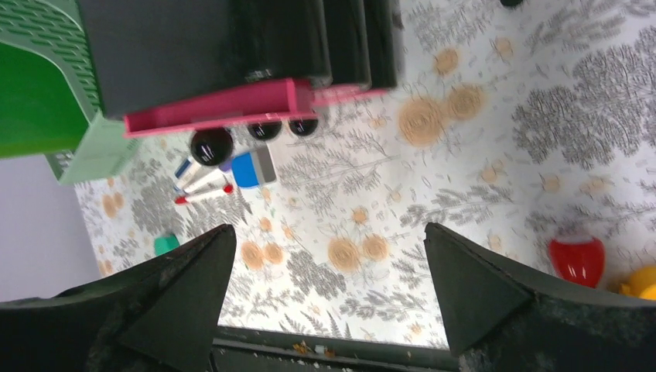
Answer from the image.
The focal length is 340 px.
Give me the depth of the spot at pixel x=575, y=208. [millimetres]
Close to 267 millimetres.
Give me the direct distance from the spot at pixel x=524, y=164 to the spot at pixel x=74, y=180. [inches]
Approximately 24.7 inches.
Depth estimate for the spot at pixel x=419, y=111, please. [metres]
That's 0.312 metres.
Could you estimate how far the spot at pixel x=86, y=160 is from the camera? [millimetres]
499 millimetres, roughly.
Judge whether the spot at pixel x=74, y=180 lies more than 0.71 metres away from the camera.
Nope.
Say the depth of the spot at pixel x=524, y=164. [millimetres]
It's roughly 278 millimetres from the lens.
